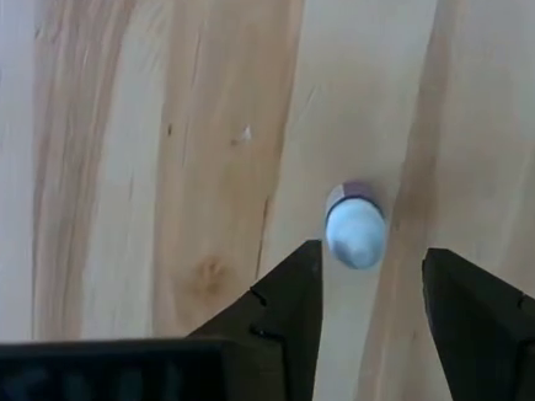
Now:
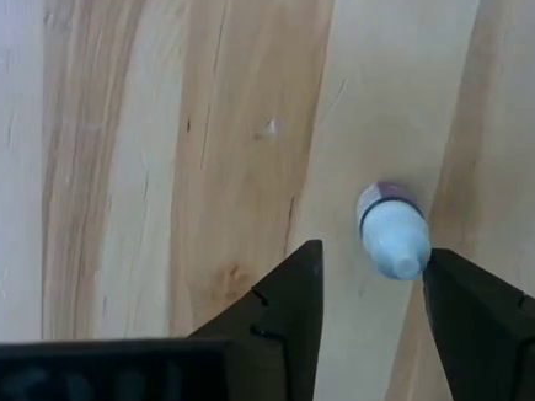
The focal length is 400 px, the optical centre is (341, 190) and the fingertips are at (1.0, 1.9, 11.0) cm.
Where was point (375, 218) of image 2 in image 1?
[338, 215]
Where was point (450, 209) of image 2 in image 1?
[412, 206]
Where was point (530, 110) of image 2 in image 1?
[483, 113]
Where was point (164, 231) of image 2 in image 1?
[147, 231]
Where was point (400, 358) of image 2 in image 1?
[369, 346]
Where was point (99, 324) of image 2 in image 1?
[86, 322]
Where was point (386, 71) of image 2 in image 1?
[351, 80]
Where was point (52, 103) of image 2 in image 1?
[42, 112]
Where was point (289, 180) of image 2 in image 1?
[263, 181]
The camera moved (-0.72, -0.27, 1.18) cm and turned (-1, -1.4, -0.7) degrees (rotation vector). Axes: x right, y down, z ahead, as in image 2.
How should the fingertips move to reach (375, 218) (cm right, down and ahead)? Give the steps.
Same point in image 1: (338, 215)
Lens distortion: small
Without the rotation = (338, 215) rotated by (1, 1.4, 0.7) degrees = (348, 208)
Disparity in x = 348 - 375 = -27 px
Pixels from centre = 348 - 341 = 7 px
Depth = (focal length * move right - pixels from centre * move ahead) / disparity = (400 * (-0.72) - 7 * 1.18) / (-27) = (-288 - 8.26) / (-27) = -296.26 / (-27) = 11.0 cm
Right of the camera = (x - centre x) * depth / focal length = (375 - 341) * 11.0 / 400 = 0.9 cm
Down from the camera = (y - centre y) * depth / focal length = (218 - 190) * 11.0 / 400 = 0.8 cm
Offset = (right, down, depth) - fingertips = (0.9, 0.8, 11.0) - (1.0, 1.9, 11.0) = (-0.1, -1.1, 0.0) cm
If I closed now, would that point be between the fingertips? maybe
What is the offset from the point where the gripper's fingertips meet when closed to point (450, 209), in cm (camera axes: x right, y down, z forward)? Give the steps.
Same point in image 1: (412, 206)
Lens distortion: small
Without the rotation = (412, 206) rotated by (1, 1.4, 0.7) degrees = (422, 200)
Disparity in x = 422 - 450 = -28 px
Pixels from centre = 422 - 341 = 81 px
Depth = (focal length * move right - pixels from centre * move ahead) / disparity = (400 * (-0.72) - 81 * 1.18) / (-28) = (-288 - 95.58) / (-28) = -383.58 / (-28) = 13.7 cm
Right of the camera = (x - centre x) * depth / focal length = (450 - 341) * 13.7 / 400 = 3.7 cm
Down from the camera = (y - centre y) * depth / focal length = (209 - 190) * 13.7 / 400 = 0.7 cm
Offset = (right, down, depth) - fingertips = (3.7, 0.7, 13.7) - (1.0, 1.9, 11.0) = (2.7, -1.2, 2.7) cm
If I closed now, would that point be between the fingertips? no
